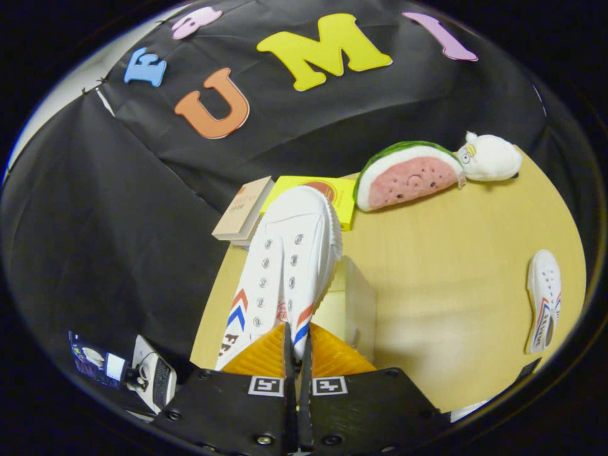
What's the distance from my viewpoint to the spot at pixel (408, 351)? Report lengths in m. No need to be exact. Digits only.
0.26
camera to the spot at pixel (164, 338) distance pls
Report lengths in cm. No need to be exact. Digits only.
71
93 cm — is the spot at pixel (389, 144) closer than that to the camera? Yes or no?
yes
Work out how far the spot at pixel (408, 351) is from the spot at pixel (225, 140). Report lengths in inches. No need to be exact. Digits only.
38
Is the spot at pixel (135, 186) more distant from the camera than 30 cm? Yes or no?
yes
